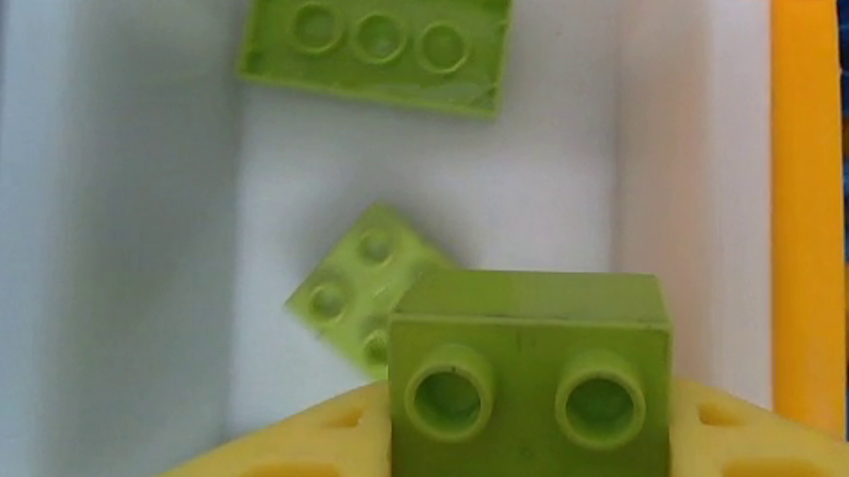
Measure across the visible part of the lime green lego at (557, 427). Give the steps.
Physical size ≈ 3.0 cm
Edges: (391, 425), (669, 430)
Apparent size = sqrt((669 - 391)^2 + (430 - 425)^2) = 278 px
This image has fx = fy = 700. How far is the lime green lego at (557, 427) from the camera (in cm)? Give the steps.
Distance = focal length * physical size / apparent size = 700 * 3.0 / 278 = 7.6 cm
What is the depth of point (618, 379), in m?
0.070
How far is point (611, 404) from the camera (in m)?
0.073
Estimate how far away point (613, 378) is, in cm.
7.0
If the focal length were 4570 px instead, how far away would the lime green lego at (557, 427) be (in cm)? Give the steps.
Distance = focal length * physical size / apparent size = 4570 * 3.0 / 278 = 49.3 cm
